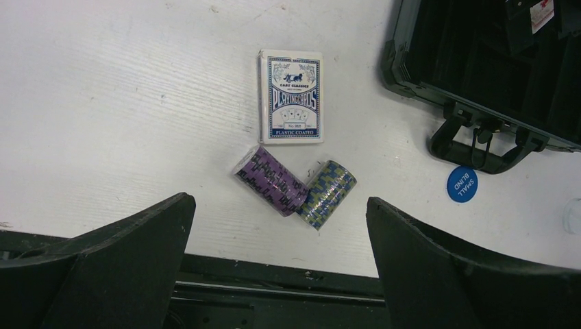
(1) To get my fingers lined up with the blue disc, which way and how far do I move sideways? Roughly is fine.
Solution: right 23cm
